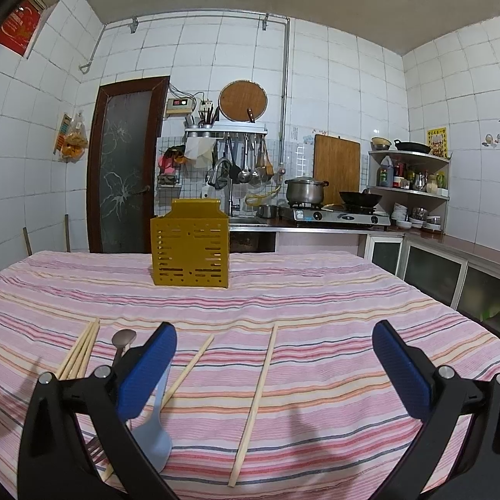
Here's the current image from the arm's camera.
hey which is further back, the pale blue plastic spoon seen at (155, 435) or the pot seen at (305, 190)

pot

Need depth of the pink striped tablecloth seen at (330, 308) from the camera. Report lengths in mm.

362

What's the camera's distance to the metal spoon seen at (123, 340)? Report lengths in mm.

238

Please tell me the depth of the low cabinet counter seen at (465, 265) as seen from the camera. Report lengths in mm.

954

